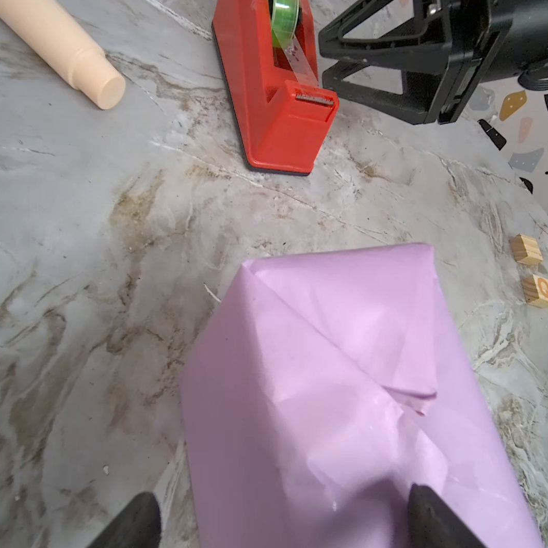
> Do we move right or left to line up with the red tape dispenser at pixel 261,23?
left
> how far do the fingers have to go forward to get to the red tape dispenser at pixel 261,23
about 25.3 cm
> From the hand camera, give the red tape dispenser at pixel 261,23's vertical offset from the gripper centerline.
up 15.3 cm
